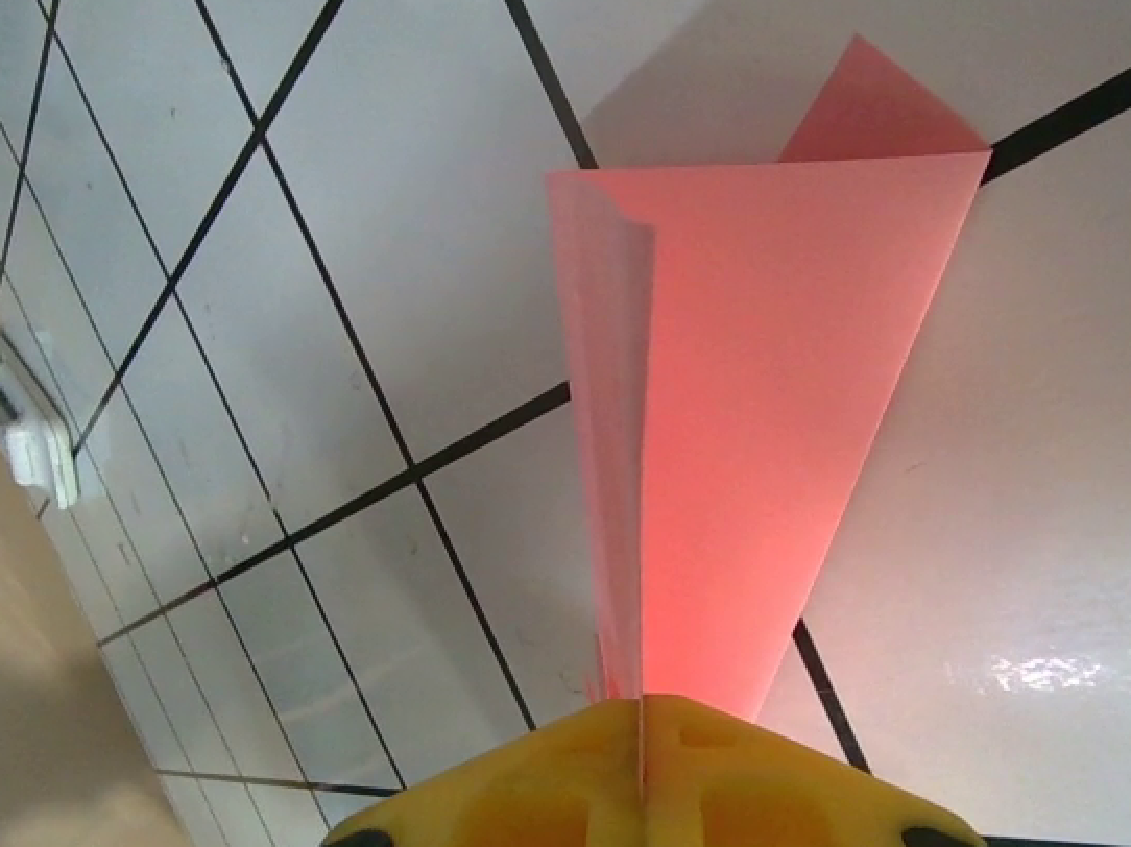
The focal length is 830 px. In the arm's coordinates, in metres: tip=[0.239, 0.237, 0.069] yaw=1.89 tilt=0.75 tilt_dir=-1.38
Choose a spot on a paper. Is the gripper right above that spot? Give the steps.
Paper: pixel (750, 391)
Going straight down, the gripper lands at: (881, 553)
Gap right in the picture ≈ -0.017 m
Gap up in the picture ≈ 0.027 m
Picture right, in the arm's axes = (cos(yaw), sin(yaw)) = (cos(1.89), sin(1.89)) = (-0.314, 0.949)
Picture up, in the arm's axes = (-sin(yaw), cos(yaw)) = (-0.949, -0.314)
Move = gap right × picture right + gap up × picture up = -0.017 × (-0.314, 0.949) + 0.027 × (-0.949, -0.314) = (-0.020, -0.025) m
New position = tip + move = (0.239, 0.237) + (-0.020, -0.025) = (0.219, 0.212) m
Length of the move = √((-0.020)² + (-0.025)²) = 0.032 m
Lined up (within 0.02 m)? 0.032 ≥ 0.02, so no
